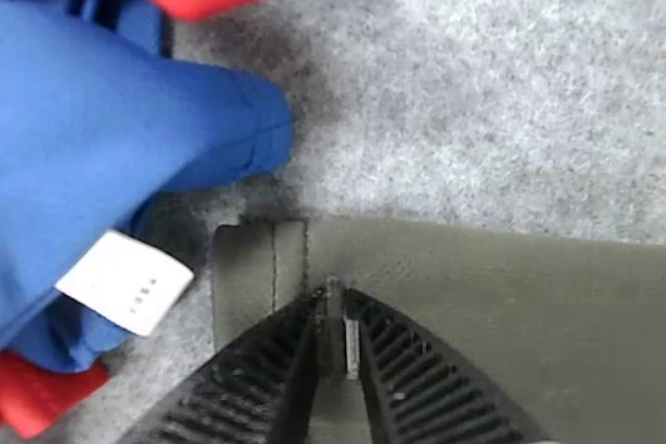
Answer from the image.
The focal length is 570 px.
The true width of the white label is 0.015 m.
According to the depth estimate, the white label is 0.089 m from the camera.
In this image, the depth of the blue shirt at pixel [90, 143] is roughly 0.081 m.
